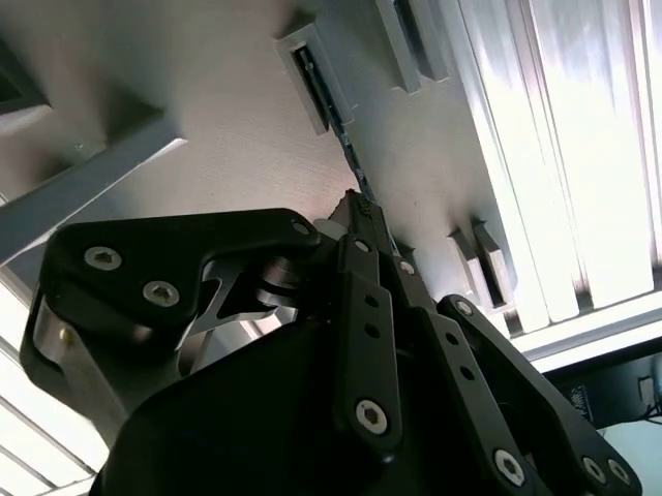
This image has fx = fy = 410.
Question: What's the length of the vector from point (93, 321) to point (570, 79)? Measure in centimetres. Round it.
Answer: 19 centimetres

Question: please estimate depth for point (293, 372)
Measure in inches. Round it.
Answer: 3 inches

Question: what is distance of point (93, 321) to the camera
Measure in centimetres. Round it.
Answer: 7 centimetres

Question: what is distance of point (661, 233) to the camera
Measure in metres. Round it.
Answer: 0.20 metres

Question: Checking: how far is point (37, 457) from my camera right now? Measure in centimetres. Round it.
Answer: 30 centimetres

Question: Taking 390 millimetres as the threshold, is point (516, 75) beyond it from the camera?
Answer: no

